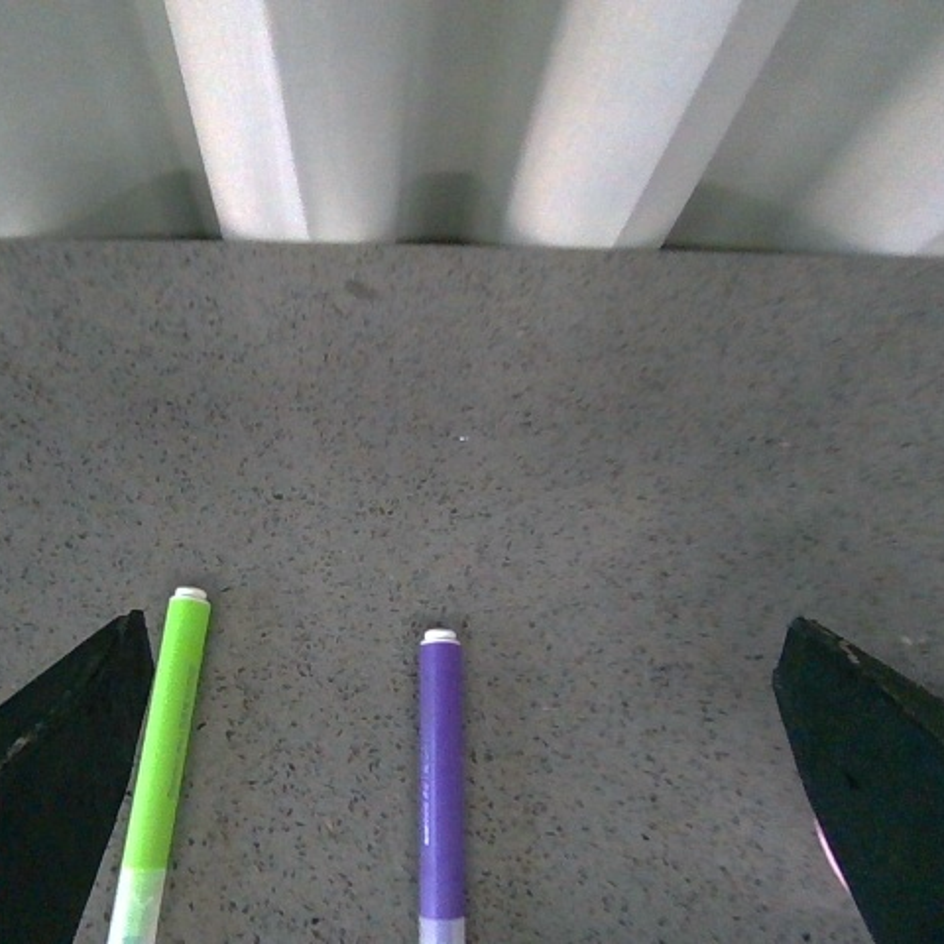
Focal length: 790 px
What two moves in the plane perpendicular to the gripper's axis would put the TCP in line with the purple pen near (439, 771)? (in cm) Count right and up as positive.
(1.1, -15.9)

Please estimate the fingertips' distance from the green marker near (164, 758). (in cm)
20.9

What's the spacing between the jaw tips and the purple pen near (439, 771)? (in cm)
19.5

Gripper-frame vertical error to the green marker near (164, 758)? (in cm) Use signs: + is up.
-15.2

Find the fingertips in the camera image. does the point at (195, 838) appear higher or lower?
lower

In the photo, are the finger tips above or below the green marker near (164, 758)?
above

